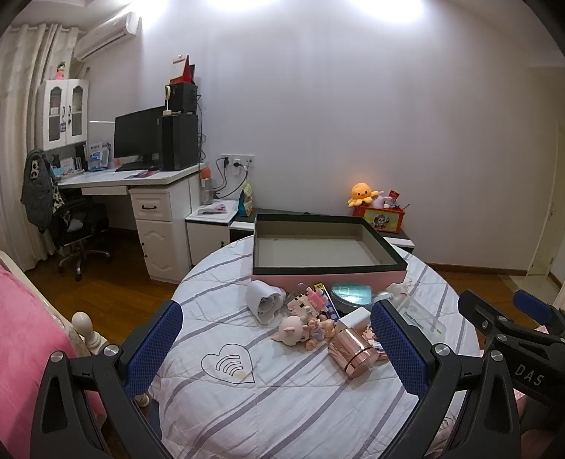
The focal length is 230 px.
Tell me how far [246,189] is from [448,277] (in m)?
1.888

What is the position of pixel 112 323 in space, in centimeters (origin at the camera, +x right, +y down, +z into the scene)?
(-100.0, 55.3, 97.7)

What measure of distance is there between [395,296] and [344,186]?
1.339 m

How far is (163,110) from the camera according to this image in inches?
47.79

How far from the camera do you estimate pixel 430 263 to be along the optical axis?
5.618 ft

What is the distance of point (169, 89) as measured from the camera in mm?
1088

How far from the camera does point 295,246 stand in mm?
523

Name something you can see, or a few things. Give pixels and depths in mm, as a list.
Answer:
- white roll (263, 301): 324 mm
- pink block toy (307, 301): 304 mm
- rose-gold cylinder (351, 353): 229 mm
- teal heart-shaped tin (351, 294): 336 mm
- pink box (327, 279): 360 mm
- round table (280, 417): 178 mm

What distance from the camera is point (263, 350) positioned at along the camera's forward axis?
264 mm

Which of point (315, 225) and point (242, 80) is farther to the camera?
point (242, 80)

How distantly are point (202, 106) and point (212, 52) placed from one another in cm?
44.3

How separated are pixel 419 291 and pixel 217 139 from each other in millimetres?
1560

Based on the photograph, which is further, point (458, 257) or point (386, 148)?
point (458, 257)

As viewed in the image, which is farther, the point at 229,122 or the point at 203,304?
the point at 229,122

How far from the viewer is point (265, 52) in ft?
4.010

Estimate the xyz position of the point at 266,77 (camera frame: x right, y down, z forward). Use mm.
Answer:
(-103, -1043, 1305)

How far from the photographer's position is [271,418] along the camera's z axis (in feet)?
0.574

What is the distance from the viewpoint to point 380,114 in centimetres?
132.8
